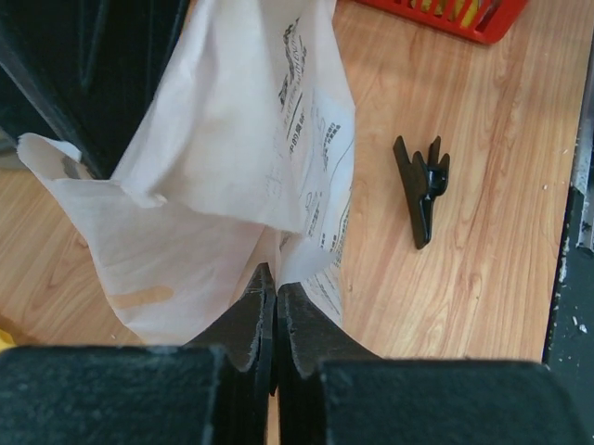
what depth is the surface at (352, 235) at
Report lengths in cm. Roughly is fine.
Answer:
That's 34 centimetres.
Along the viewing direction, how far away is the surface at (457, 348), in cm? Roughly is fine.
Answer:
The surface at (457, 348) sits about 30 centimetres away.
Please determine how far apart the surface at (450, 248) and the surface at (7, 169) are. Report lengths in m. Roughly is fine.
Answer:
I'd say 0.41 metres.
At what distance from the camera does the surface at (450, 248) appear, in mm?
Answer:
It's 330 millimetres away.
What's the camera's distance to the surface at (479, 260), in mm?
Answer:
Maybe 326 millimetres.
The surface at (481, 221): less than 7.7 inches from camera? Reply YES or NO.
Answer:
NO.
